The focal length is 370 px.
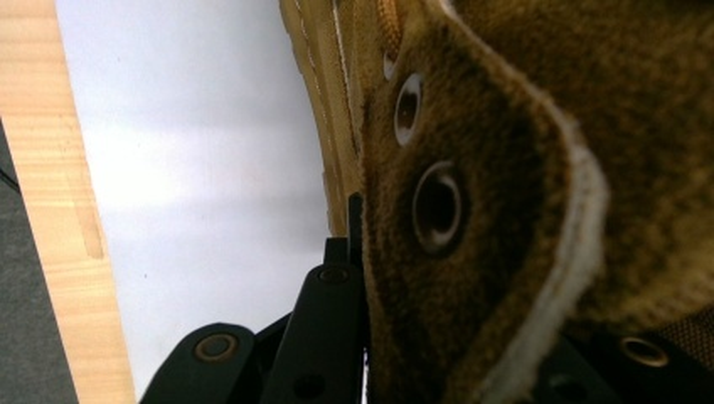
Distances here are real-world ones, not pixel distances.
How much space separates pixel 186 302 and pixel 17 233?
853mm

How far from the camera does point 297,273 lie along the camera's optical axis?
24.0 cm

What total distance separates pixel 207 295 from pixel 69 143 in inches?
4.76

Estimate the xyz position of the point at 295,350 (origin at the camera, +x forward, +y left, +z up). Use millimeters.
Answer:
(63, 10, -26)

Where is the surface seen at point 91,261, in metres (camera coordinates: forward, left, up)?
(0.233, 0.170, -0.039)

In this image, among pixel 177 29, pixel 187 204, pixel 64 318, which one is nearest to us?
pixel 177 29

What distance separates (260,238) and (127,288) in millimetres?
87

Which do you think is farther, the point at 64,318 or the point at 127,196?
the point at 64,318

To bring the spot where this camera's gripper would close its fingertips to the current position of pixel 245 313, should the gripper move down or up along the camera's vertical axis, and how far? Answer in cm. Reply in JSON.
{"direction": "down", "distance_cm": 6.8}

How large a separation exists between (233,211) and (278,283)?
57mm

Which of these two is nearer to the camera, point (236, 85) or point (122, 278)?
point (236, 85)

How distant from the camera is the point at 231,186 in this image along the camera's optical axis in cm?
21.7

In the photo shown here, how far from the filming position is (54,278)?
232 mm

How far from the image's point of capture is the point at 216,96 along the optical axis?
202mm

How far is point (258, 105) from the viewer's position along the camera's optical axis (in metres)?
0.21

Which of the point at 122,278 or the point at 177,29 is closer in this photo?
the point at 177,29

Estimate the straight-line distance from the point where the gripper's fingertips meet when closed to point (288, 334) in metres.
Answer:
0.05

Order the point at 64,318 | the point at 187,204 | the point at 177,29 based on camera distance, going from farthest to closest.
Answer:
the point at 64,318 → the point at 187,204 → the point at 177,29

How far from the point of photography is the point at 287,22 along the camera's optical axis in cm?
19.4

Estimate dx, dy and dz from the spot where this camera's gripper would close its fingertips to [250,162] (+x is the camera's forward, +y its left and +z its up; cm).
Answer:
(10.2, 7.3, 3.0)

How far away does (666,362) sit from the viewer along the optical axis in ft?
0.20

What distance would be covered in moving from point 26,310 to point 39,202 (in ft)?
2.94

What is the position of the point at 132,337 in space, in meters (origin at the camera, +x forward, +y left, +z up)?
(0.234, 0.145, -0.088)

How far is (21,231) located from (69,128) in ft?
2.73

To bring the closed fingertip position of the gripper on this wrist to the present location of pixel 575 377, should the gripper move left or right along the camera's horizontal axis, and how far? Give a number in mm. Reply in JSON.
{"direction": "right", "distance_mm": 23}

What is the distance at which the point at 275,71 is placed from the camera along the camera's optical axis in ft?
0.67

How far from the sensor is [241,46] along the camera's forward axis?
19.6 centimetres
